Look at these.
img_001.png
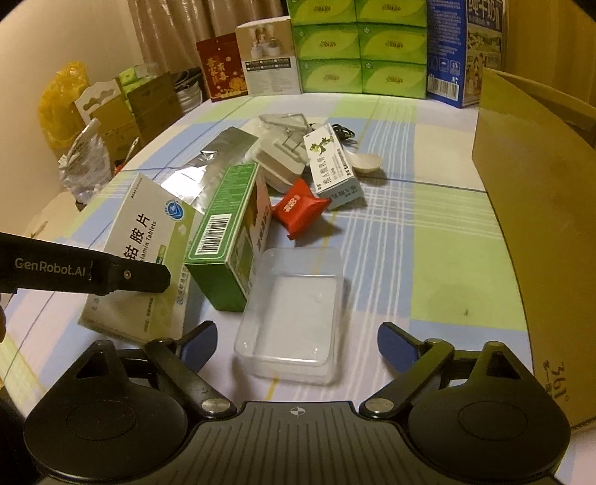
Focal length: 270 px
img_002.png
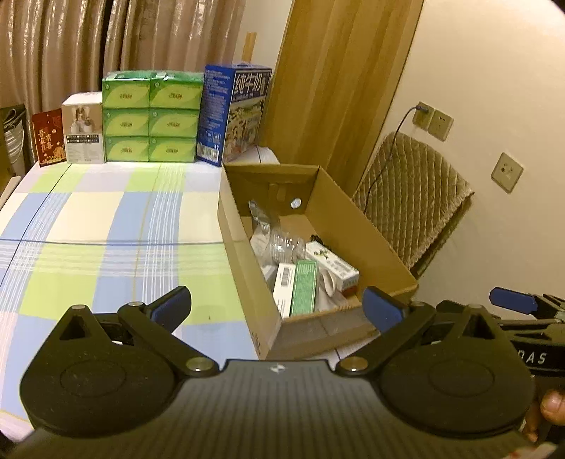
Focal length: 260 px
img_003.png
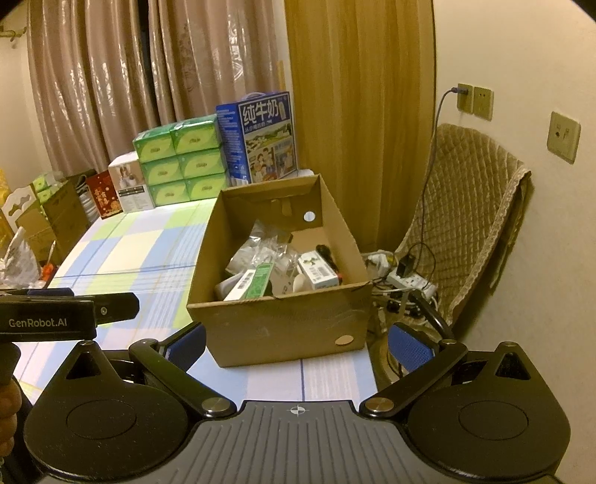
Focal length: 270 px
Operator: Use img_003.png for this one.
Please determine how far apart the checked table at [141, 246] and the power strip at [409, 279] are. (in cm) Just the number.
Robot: 79.2
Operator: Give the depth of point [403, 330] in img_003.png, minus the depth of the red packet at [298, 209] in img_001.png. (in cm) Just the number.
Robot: -12.6
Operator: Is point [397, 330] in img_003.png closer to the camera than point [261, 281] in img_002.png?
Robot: yes
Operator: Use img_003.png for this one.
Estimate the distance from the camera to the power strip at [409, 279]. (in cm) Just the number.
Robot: 82.4
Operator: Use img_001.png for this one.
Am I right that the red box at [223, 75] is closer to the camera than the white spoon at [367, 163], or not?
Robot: no
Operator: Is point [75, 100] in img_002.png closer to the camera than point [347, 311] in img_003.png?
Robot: no
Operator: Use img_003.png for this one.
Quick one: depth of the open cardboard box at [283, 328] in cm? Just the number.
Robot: 32.9
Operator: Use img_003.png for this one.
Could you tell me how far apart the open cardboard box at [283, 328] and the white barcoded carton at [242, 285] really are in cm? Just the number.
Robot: 10.7
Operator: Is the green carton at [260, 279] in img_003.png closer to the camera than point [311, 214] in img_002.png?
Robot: yes
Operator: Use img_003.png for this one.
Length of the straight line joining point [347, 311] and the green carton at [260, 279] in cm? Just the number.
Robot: 13.5
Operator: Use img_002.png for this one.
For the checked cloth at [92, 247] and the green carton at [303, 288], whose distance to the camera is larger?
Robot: checked cloth
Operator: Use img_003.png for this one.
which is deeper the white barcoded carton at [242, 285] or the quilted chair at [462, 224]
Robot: quilted chair
